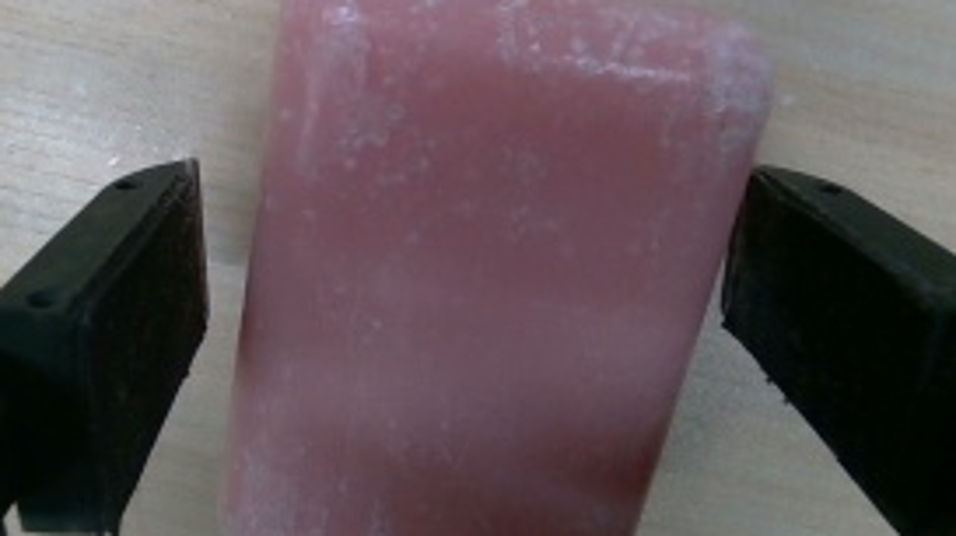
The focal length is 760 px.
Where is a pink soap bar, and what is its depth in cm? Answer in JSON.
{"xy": [520, 117], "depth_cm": 7.8}
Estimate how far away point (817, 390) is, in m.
0.079
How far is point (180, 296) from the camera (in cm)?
8.5
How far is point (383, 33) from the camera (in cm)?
7.2
